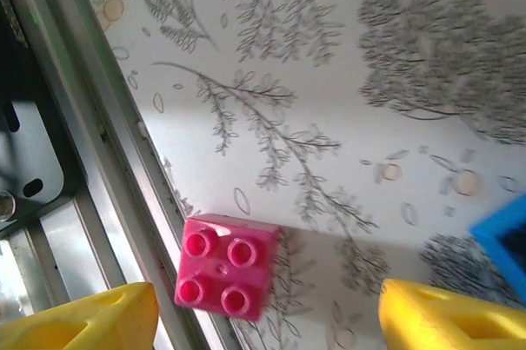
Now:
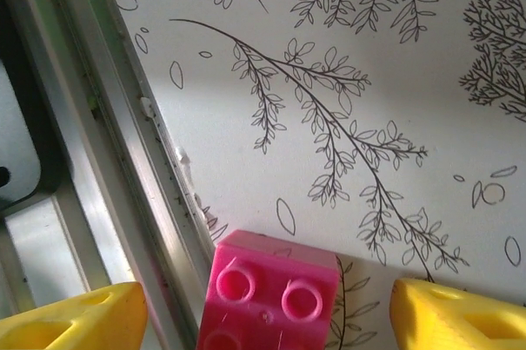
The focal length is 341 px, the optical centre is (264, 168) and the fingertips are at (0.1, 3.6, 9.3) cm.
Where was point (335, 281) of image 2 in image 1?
[267, 239]
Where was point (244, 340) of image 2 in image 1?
[205, 284]
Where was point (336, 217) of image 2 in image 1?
[278, 198]
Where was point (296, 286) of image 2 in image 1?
[236, 241]
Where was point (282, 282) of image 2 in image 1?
[229, 241]
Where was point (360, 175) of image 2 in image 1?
[293, 166]
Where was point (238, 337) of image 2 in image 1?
[200, 282]
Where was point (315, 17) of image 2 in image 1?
[253, 53]
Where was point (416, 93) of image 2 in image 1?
[329, 102]
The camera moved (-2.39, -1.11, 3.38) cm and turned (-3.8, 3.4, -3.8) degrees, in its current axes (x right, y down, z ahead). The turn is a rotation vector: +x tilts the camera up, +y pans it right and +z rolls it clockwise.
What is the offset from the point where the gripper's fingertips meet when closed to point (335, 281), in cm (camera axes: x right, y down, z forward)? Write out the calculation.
Same point in image 1: (267, 239)
Lens distortion: small
Without the rotation = (267, 239) rotated by (3.8, -3.4, 3.8) degrees = (243, 215)
Disparity in x = 243 - 335 = -92 px
Pixels from centre = 243 - 264 = -21 px
Depth = (focal length · move right - pixels from centre · move ahead) / disparity = (341 · (-2.39) - (-21) · 3.38) / (-92) = (-814.99 - (-70.98)) / (-92) = -744.01 / (-92) = 8.1 cm
Right of the camera = (x - centre x) · depth / focal length = (335 - 264) · 8.1 / 341 = 1.7 cm
Down from the camera = (y - centre y) · depth / focal length = (281 - 168) · 8.1 / 341 = 2.7 cm
From the fingertips = (right, down, depth) - fingertips = (1.7, 2.7, 8.1) - (0.1, 3.6, 9.3) = (1.6, -0.9, -1.2) cm
If I closed now, would that point be between the fingertips? maybe
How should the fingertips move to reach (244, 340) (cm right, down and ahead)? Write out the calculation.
Same point in image 1: (205, 284)
Lens distortion: small
Without the rotation = (205, 284) rotated by (3.8, -3.4, 3.8) degrees = (179, 256)
Disparity in y = 256 - 340 = -84 px
Pixels from centre = 256 - 168 = 88 px
Depth = (focal length · move down - pixels from centre · move ahead) / disparity = (341 · (-1.11) - 88 · 3.38) / (-84) = (-378.51 - 297.44) / (-84) = -675.95 / (-84) = 8.0 cm
Right of the camera = (x - centre x) · depth / focal length = (244 - 264) · 8.0 / 341 = -0.5 cm
Down from the camera = (y - centre y) · depth / focal length = (340 - 168) · 8.0 / 341 = 4.0 cm
From the fingertips = (right, down, depth) - fingertips = (-0.5, 4.0, 8.0) - (0.1, 3.6, 9.3) = (-0.6, 0.4, -1.3) cm
If I closed now, would that point be between the fingertips? yes
